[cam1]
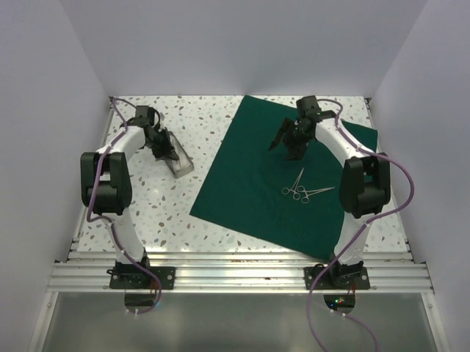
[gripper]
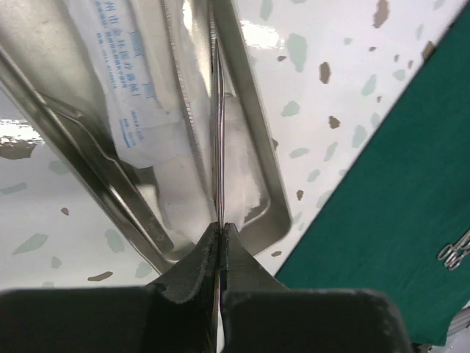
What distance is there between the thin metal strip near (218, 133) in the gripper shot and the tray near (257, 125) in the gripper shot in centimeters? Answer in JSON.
{"result_cm": 2.8}
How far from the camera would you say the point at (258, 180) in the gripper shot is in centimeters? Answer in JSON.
{"result_cm": 19.3}
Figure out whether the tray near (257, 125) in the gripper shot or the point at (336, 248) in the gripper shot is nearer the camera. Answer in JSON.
{"result": "tray near (257, 125) in the gripper shot"}
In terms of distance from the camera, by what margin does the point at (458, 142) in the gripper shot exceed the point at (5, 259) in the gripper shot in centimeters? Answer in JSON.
{"result_cm": 13.8}
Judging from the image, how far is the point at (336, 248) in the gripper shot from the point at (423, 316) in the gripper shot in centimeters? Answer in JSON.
{"result_cm": 39.5}
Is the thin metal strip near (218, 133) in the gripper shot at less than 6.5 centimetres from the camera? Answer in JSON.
{"result": false}
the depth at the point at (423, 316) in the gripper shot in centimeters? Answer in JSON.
{"result_cm": 52.6}
